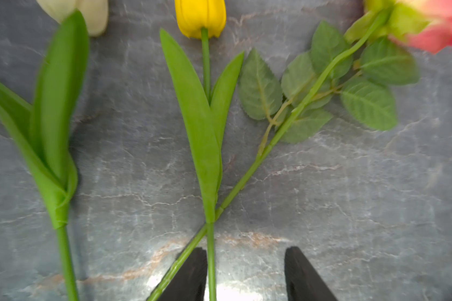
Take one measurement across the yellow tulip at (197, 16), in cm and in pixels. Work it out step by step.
True span ≈ 3.2 cm
Edge pixels: (176, 16), (226, 16)
Span in the image = 226 − 176 = 50 px
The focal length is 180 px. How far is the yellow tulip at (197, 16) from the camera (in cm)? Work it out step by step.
Depth = focal length × true span / span in the image = 180 × 3.2 / 50 = 11.5 cm
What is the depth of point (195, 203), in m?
0.14
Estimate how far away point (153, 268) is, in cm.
13.0
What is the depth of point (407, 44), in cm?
13.9
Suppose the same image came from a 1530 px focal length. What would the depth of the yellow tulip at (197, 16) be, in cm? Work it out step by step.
Depth = focal length × true span / span in the image = 1530 × 3.2 / 50 = 97.9 cm
